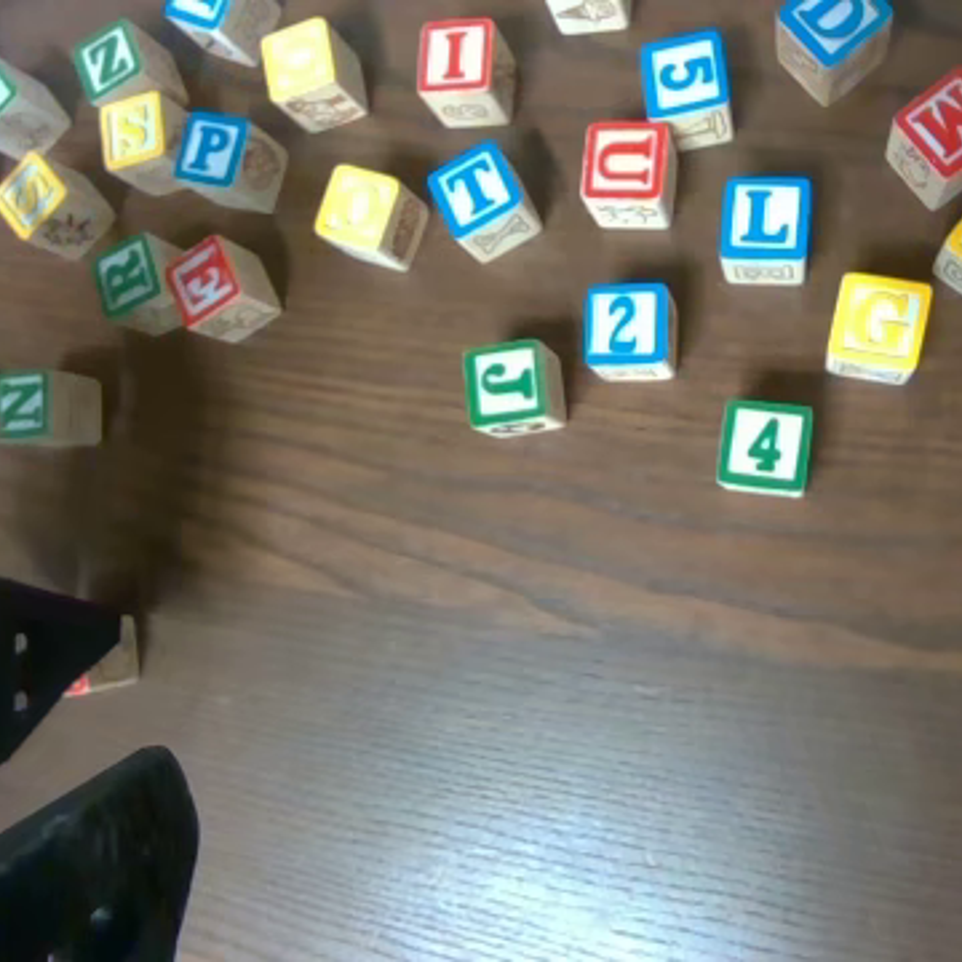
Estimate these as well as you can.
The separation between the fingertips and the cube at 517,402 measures 24cm.
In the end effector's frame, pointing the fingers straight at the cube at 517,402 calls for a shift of 3cm to the left and 4cm down.
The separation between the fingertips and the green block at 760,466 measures 22cm.
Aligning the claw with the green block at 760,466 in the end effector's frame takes 5cm to the right and 5cm down.
